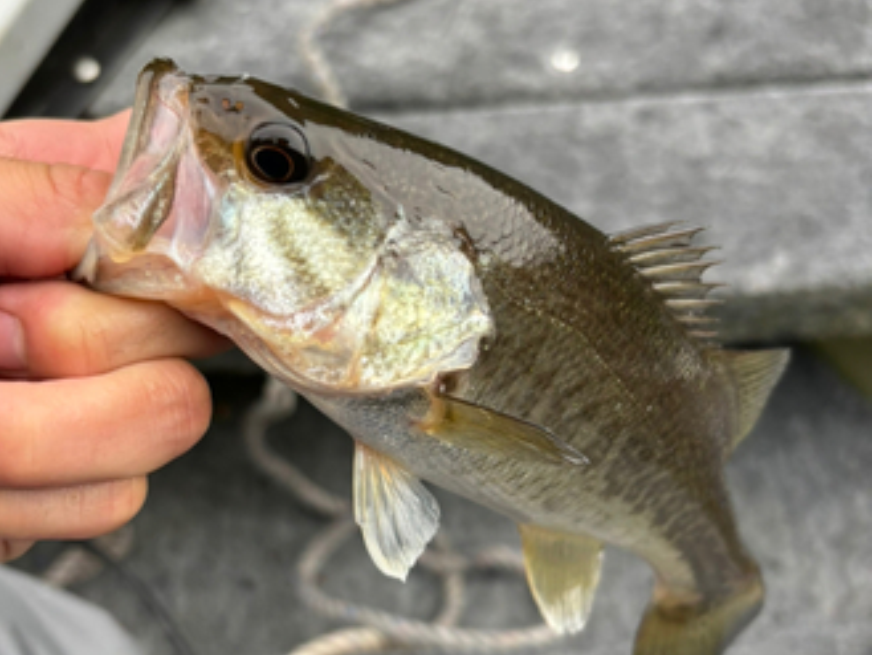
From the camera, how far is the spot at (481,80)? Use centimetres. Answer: 49.3cm
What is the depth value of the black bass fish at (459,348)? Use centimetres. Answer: 28.6cm
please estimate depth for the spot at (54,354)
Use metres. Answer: 0.273m
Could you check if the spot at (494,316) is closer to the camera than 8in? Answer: Nope
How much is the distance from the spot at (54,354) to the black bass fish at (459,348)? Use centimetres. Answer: 8.4cm
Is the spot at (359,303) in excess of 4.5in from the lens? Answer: Yep
